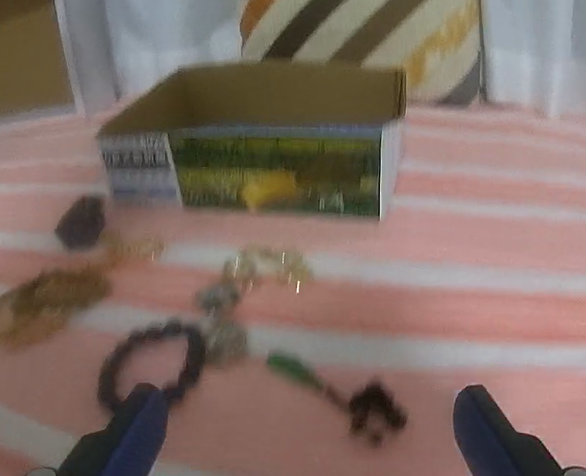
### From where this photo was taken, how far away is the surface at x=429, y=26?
~57.0 centimetres

